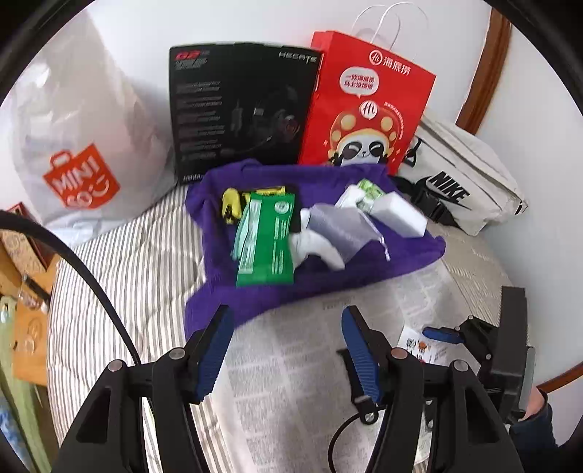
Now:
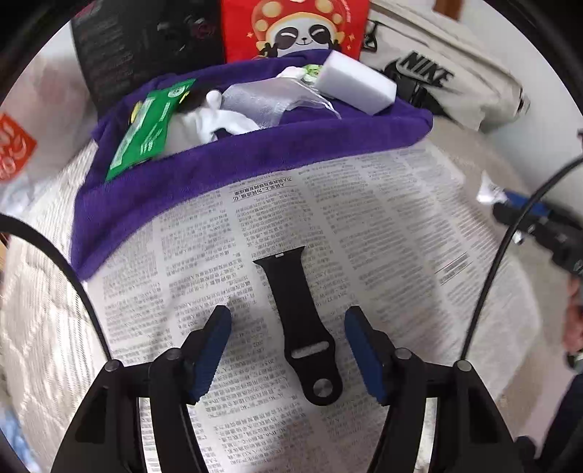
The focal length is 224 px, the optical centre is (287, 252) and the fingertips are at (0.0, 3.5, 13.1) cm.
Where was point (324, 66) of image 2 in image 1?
[380, 196]
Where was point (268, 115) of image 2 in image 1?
[347, 248]
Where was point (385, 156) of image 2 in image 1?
[409, 278]
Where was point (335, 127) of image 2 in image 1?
[387, 266]
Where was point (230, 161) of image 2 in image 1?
[326, 286]
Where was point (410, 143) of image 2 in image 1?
[426, 265]
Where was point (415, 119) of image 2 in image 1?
[434, 252]
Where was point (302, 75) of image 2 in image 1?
[362, 198]
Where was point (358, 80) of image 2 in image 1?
[404, 219]
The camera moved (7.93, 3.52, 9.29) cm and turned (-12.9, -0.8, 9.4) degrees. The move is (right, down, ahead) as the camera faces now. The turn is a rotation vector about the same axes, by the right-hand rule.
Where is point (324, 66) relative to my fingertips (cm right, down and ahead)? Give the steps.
Same point in image 1: (380, 196)
Lens distortion: too large to triangulate
Estimated depth ≈ 17.3 cm
Right of the camera ≈ 3.8 cm
Down from the camera ≈ -19.6 cm
From the fingertips = (right, down, depth) - fingertips = (3.8, -19.6, 17.3) - (0.0, 3.5, 13.1) = (3.8, -23.1, 4.2) cm
If I closed now, would that point be between the fingertips? no
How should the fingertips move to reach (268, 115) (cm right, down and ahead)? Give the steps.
Same point in image 1: (347, 248)
Lens distortion: too large to triangulate
Estimated depth ≈ 15.4 cm
Right of the camera ≈ -1.6 cm
Down from the camera ≈ -10.9 cm
From the fingertips = (right, down, depth) - fingertips = (-1.6, -10.9, 15.4) - (0.0, 3.5, 13.1) = (-1.6, -14.4, 2.3) cm
If I closed now, would that point be between the fingertips? no
